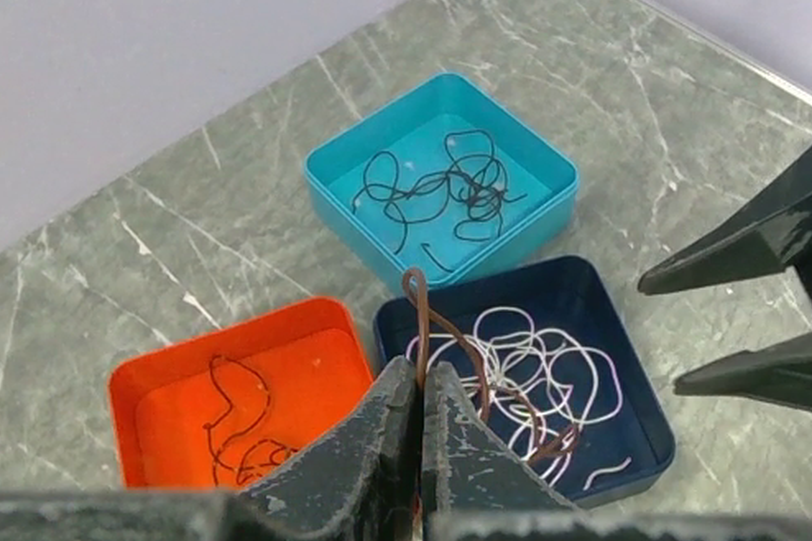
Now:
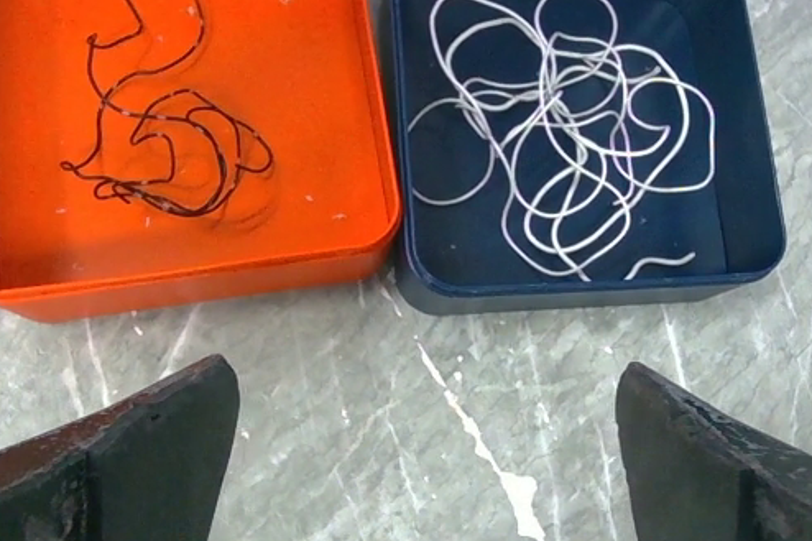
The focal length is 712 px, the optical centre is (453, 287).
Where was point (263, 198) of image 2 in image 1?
hidden
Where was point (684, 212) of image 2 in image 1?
[613, 432]
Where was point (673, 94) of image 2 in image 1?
[580, 356]
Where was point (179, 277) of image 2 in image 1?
out of view
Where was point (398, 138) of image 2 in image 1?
hidden
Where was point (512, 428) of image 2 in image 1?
out of view
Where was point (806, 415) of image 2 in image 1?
out of view
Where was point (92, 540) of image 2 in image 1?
on the gripper
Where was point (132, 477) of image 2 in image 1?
on the gripper
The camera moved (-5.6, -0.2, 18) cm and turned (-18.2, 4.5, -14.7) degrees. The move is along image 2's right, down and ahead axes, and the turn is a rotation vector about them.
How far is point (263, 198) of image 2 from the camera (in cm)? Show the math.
Same point in image 1: hidden, so can't triangulate
Depth ≈ 35.5 cm
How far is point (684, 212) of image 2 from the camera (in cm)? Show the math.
Same point in image 1: (613, 432)
Lens distortion: small
With the camera's turn undone = (613, 432) rotated by (18.2, -4.5, 14.7) degrees = (541, 233)
Parallax in x = 541 - 684 = -143 px
Pixels from centre = 541 - 453 = 88 px
Depth = (focal length × move right - pixels from centre × move ahead) / parallax = (712 × (-5.6) - 88 × 18) / (-143) = (-3987.2 - 1584) / (-143) = -5571.2 / (-143) = 39.0 cm
